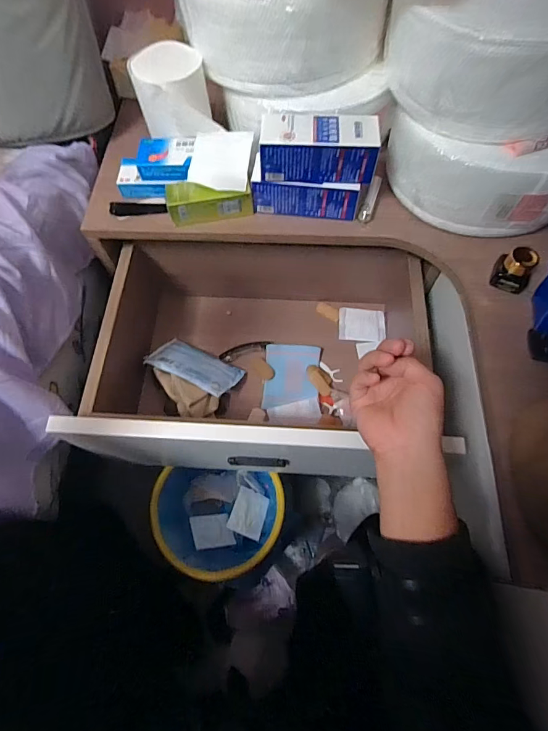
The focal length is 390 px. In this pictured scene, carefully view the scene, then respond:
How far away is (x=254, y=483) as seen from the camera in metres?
0.690

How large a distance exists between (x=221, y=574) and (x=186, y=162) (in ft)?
1.928

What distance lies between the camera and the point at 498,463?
395mm

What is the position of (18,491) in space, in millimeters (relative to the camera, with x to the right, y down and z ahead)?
(-299, 147, 459)

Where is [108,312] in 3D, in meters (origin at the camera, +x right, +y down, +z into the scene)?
(-0.228, -0.073, 0.540)

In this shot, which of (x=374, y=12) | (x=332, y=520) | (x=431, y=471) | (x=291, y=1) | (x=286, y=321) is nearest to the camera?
(x=431, y=471)

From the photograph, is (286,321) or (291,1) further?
(286,321)

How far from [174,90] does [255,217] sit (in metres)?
0.172

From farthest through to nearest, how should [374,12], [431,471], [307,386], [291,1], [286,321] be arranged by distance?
1. [286,321]
2. [307,386]
3. [374,12]
4. [291,1]
5. [431,471]

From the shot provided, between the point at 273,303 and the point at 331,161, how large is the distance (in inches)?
11.90

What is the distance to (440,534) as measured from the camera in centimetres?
31.2

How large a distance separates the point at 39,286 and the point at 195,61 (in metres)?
0.342

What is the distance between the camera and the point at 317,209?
1.688 feet

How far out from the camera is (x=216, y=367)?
2.078 ft

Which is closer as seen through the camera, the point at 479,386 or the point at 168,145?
the point at 479,386

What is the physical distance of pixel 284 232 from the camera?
55.2cm

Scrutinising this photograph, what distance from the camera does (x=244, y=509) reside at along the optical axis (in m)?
0.650

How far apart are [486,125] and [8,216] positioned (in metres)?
0.550

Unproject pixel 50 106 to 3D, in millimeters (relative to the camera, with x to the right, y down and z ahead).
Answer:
(-291, -337, 510)

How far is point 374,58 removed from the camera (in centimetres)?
48.9

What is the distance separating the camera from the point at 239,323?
705mm

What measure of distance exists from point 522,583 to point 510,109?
0.459 meters
